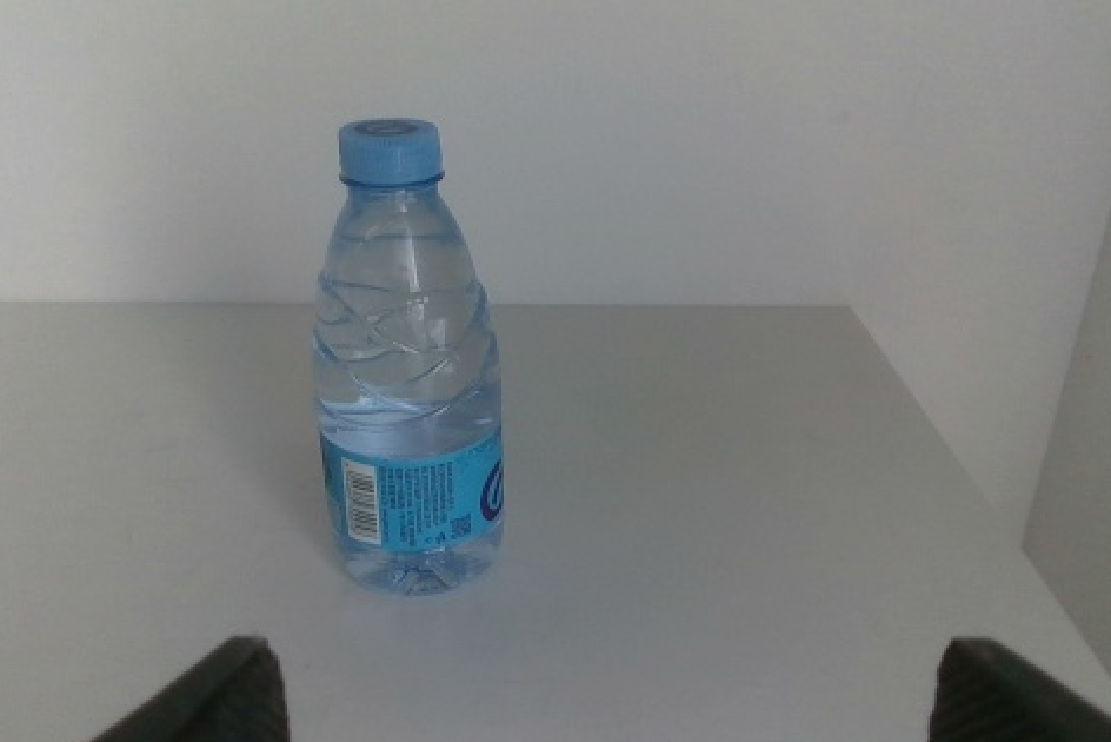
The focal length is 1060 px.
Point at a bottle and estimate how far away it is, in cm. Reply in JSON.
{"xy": [403, 342], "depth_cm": 35.1}
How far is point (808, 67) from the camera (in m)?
0.60
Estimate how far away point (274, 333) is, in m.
0.62
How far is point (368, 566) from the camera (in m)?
0.39
